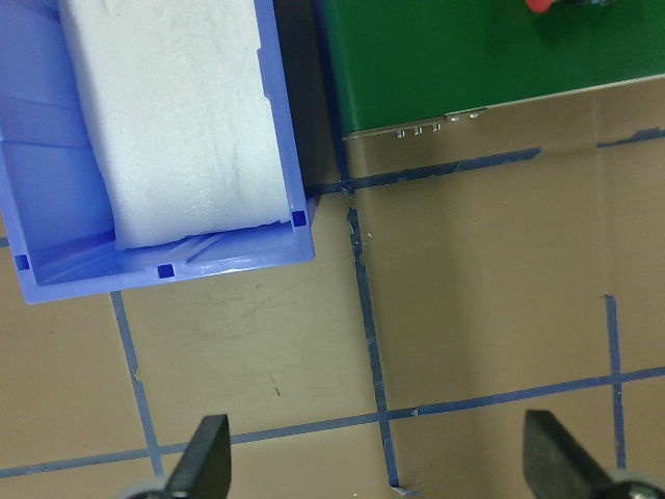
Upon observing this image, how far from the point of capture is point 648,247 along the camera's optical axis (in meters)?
0.471

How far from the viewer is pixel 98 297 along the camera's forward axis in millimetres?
475

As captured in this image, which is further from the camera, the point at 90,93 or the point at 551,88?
the point at 90,93

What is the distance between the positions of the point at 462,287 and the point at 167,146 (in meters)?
0.305

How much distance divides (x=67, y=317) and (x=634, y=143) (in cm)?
57.4

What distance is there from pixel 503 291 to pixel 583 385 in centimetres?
13.4

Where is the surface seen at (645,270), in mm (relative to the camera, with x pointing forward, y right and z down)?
(475, 307, 19)

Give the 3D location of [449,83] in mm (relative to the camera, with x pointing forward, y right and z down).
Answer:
(370, 88, -129)

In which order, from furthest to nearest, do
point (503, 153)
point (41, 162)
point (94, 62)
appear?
point (503, 153) > point (94, 62) > point (41, 162)

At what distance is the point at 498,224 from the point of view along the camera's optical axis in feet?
1.529

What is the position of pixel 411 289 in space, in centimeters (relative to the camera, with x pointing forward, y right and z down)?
(47.6, 7.6, 3.8)

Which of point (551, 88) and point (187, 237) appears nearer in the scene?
point (551, 88)

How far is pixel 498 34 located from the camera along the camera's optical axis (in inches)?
14.39

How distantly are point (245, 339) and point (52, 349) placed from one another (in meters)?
0.195

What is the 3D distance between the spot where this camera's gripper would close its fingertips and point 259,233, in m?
0.267

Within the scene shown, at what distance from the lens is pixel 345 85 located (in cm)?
37.1

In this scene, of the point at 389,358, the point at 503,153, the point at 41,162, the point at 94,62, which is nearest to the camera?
the point at 41,162

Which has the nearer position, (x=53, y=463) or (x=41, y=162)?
(x=41, y=162)

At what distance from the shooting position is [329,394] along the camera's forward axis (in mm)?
495

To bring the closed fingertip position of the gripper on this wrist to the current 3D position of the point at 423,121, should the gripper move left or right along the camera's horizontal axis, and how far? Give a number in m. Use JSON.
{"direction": "right", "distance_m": 0.056}

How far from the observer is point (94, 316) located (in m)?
0.478

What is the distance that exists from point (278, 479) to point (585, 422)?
328 millimetres

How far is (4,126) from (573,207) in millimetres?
475

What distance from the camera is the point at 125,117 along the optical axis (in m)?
0.413

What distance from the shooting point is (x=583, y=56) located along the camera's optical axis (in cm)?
37.0

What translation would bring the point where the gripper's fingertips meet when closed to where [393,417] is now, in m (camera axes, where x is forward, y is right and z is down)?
(0.340, 0.048, 0.115)

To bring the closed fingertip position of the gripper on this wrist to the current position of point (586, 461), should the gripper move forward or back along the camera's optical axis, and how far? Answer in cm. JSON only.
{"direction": "back", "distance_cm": 4.6}
